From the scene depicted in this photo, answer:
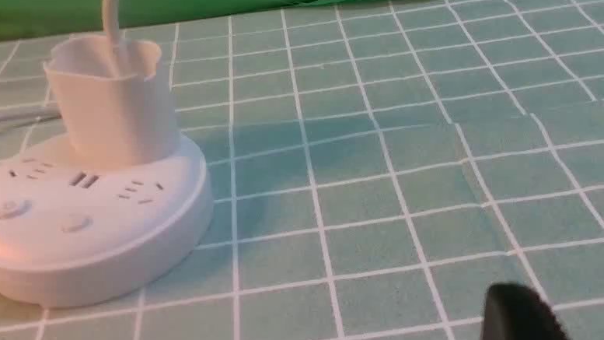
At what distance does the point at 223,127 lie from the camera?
482 mm

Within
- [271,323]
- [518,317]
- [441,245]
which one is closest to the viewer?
[518,317]

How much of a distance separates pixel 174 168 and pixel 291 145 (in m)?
0.090

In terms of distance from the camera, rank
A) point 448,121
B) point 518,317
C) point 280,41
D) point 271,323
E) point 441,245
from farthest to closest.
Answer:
point 280,41, point 448,121, point 441,245, point 271,323, point 518,317

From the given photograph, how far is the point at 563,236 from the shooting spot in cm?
36.4

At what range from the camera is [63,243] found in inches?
13.89

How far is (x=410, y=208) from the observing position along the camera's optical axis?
1.290 ft

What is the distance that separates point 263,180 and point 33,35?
33.0cm

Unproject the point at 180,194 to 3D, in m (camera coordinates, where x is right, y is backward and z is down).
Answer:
(-0.065, -0.378, 0.013)

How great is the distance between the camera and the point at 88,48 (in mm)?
408

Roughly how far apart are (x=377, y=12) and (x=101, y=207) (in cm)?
33.3

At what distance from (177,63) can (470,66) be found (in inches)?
9.11

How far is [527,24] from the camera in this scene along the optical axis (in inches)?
22.12

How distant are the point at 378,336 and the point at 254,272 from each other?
7.6 cm

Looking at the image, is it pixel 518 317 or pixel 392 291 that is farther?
pixel 392 291

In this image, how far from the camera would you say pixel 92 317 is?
35.2 cm

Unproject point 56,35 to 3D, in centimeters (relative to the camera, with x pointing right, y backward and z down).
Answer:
(-22.3, -63.9, -12.2)

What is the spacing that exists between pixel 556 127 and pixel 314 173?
15.5 cm

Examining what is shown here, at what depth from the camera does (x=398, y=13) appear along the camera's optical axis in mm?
603

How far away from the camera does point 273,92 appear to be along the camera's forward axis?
0.516 metres

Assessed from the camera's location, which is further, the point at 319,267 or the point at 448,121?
the point at 448,121

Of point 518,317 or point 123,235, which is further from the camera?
point 123,235

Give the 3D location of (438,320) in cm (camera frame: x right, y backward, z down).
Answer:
(6.3, -32.8, 7.0)
